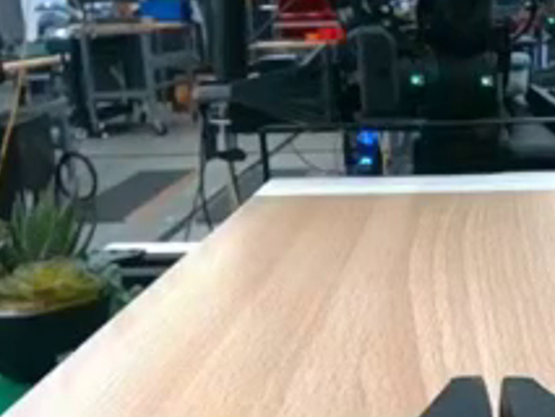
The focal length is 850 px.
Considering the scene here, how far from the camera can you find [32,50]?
4880 mm

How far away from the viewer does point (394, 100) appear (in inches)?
24.65

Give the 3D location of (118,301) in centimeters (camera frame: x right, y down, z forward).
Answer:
(-11.5, 7.0, 65.0)

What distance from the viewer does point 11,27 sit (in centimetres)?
503.7

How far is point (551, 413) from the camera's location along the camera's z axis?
8.7 cm

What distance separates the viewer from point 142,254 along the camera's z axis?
0.876 m

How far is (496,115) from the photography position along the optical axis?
0.675 m

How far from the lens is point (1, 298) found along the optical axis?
1.997 ft

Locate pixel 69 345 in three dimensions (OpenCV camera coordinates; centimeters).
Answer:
(-14.1, 9.6, 61.0)

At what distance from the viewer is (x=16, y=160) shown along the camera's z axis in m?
4.362

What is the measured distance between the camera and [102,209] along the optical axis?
399.3 centimetres
